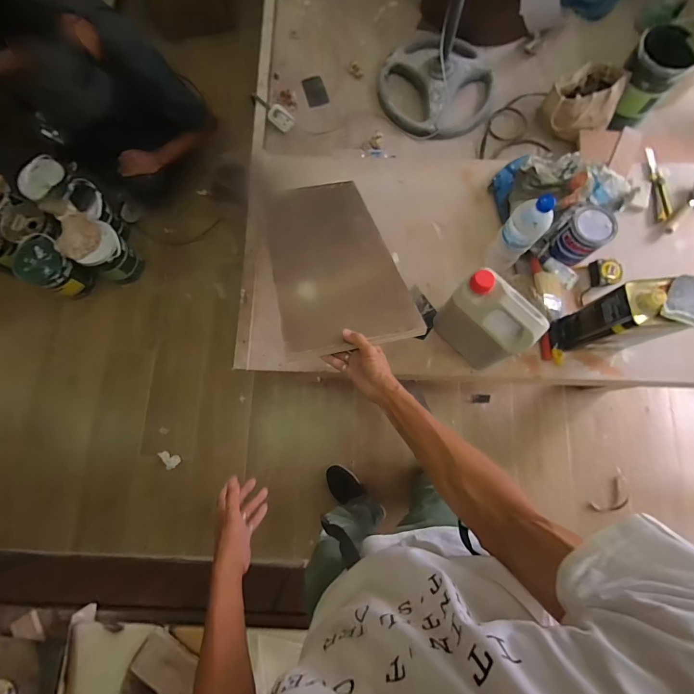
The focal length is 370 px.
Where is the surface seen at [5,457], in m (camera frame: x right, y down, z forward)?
(-1.326, 0.428, 1.424)

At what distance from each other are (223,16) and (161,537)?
8.109ft

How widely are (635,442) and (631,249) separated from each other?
0.795m

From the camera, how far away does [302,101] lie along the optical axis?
1.275 metres

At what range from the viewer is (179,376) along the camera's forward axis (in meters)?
1.453

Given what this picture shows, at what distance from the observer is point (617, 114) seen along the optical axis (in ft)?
3.866

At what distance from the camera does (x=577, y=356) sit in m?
0.911

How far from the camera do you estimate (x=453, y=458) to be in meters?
0.476

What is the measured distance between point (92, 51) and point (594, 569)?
5.390 ft

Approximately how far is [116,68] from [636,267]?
68.40 inches

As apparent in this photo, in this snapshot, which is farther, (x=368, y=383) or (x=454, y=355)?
(x=454, y=355)

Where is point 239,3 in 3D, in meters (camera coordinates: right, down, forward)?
(-0.568, -1.823, 1.947)

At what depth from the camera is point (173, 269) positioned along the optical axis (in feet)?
5.130

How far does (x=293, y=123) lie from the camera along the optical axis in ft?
4.026

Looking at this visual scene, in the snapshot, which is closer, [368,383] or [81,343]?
[368,383]

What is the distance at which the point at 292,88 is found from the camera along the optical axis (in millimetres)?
1295

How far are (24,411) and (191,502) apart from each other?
0.785 metres

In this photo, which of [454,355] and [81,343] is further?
[81,343]

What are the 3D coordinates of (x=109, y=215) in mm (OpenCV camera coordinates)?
(-944, -520, 1456)

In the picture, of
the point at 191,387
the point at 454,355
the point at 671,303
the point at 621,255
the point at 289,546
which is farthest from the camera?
the point at 191,387

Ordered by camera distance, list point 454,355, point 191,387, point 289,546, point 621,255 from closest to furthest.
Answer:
1. point 454,355
2. point 621,255
3. point 289,546
4. point 191,387

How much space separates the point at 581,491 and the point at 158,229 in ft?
6.538

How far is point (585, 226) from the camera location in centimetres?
83.4
